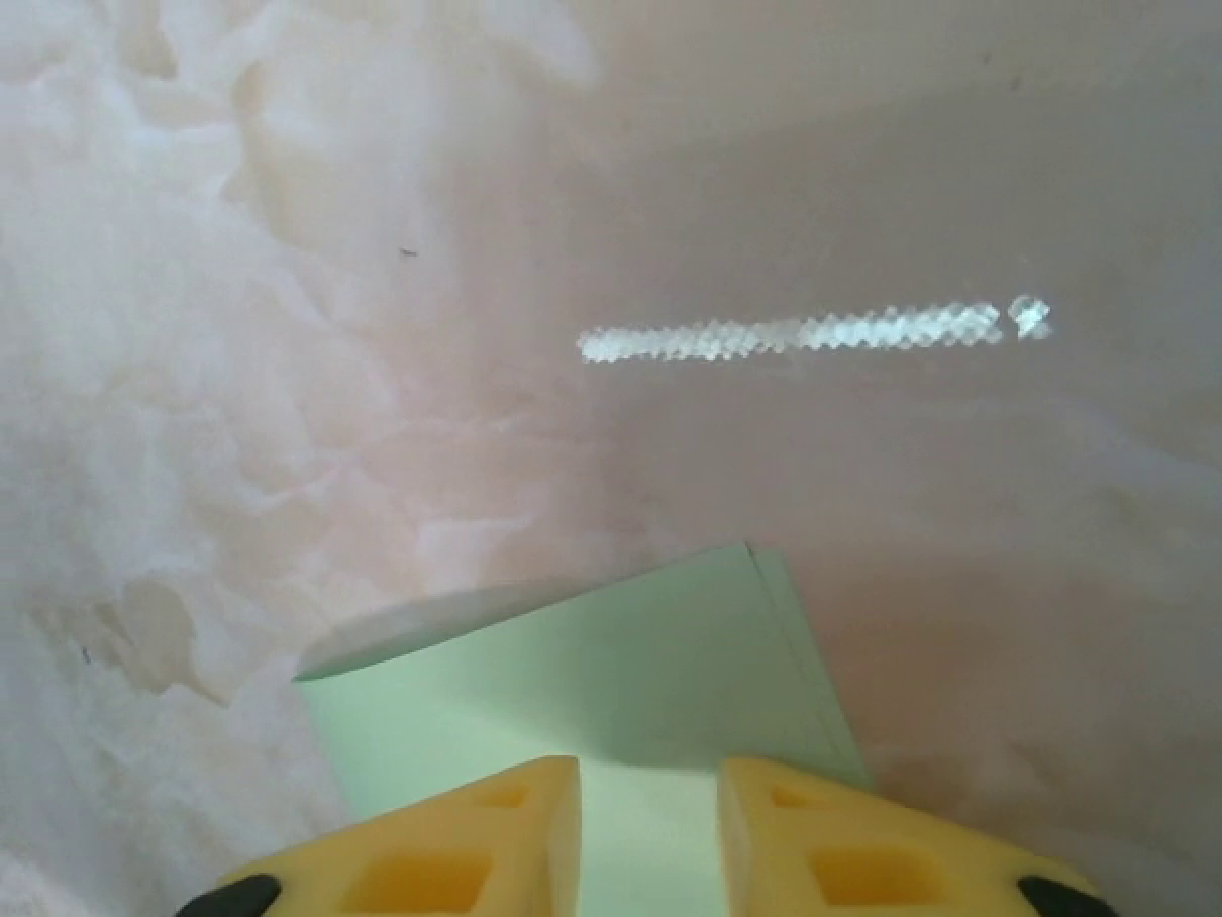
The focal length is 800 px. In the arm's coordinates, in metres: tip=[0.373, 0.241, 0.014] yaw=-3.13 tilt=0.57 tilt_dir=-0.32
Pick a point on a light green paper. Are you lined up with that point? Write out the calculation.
Light green paper: pixel (679, 667)
Spot straight below the gripper: (675, 768)
Offset right in the image ≈ 0.001 m
Offset up in the image ≈ 0.015 m
Image right, in the arm's axes = (cos(yaw), sin(yaw)) = (cos(-3.13), sin(-3.13)) = (-1.000, -0.012)
Image up, in the arm's axes = (-sin(yaw), cos(yaw)) = (0.012, -1.000)
Move = offset right * image right + offset up * image up = 0.001 * (-1.000, -0.012) + 0.015 * (0.012, -1.000) = (-0.001, -0.015) m
New position = tip + move = (0.373, 0.241) + (-0.001, -0.015) = (0.372, 0.226) m
Distance to move = sqrt((-0.001)^2 + (-0.015)^2) = 0.015 m
Lined up (within 0.02 m)? 0.015 < 0.02, so yes
